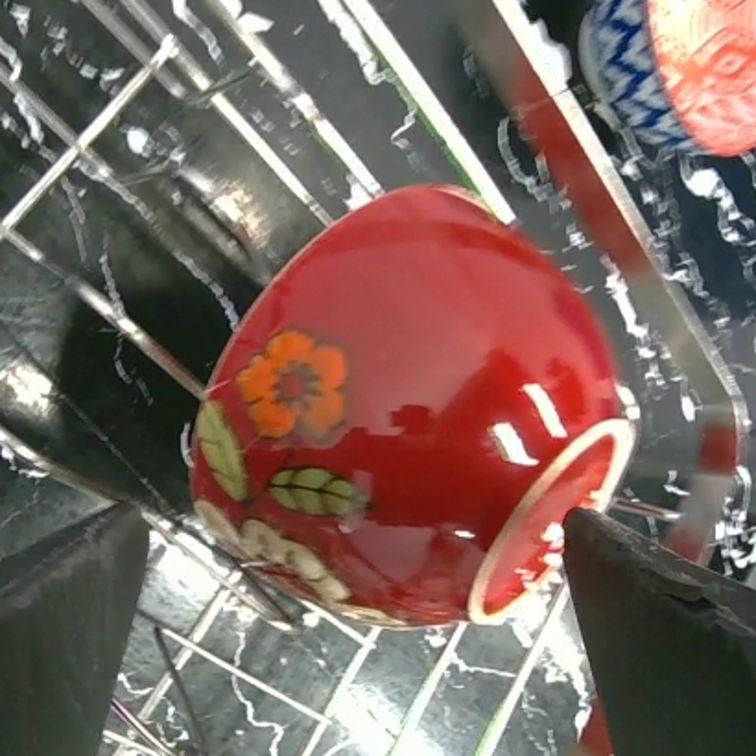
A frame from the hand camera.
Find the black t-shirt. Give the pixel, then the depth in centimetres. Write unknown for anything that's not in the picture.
unknown
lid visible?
no
